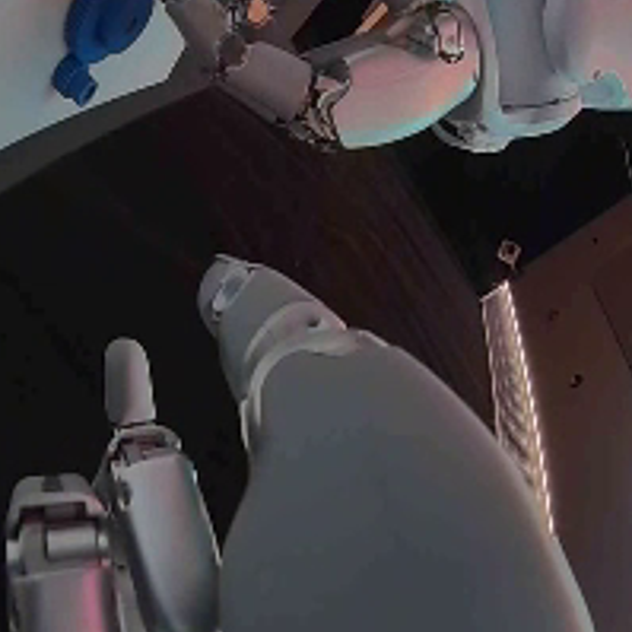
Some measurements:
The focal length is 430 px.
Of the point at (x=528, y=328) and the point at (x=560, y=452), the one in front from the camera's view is the point at (x=560, y=452).
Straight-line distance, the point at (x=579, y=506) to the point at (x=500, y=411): 73 centimetres.
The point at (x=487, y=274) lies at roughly 305 centimetres from the camera.
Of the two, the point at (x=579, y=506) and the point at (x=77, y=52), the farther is the point at (x=579, y=506).
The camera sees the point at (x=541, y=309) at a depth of 267 centimetres.
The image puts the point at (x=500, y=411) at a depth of 245 centimetres.
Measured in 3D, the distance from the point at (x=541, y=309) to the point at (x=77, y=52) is 295 centimetres.
